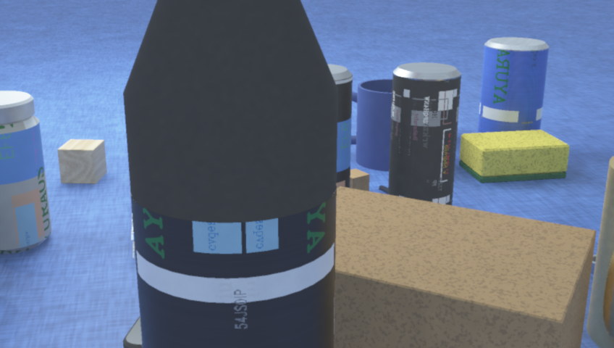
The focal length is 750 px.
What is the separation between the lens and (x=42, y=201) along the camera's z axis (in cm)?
58.1

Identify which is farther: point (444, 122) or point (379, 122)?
point (379, 122)

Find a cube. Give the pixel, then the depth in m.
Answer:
(82, 161), 0.721 m

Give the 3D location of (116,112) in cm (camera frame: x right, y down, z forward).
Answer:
(-25.3, -8.1, 99.7)

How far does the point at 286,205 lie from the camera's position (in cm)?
24.9

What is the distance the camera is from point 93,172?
0.724 metres

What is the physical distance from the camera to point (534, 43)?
0.781m

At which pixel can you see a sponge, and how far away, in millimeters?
(513,156), 730 millimeters

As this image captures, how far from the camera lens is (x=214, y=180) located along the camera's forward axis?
24.0 cm

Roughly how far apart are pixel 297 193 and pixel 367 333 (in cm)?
14.7

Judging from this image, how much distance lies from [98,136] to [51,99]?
224 millimetres

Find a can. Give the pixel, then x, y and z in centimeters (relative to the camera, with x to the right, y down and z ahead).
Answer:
(423,131), at (9.0, -3.3, 57.8)

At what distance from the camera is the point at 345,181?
0.596m

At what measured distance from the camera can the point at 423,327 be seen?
0.357 metres

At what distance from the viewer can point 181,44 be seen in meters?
0.237

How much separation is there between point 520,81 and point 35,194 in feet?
1.600

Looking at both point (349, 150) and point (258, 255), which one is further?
point (349, 150)

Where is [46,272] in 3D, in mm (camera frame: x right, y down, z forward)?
(-190, 71, 546)

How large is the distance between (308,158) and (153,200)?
5.4 cm

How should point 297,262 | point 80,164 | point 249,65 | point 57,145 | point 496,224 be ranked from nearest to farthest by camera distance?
point 249,65, point 297,262, point 496,224, point 80,164, point 57,145
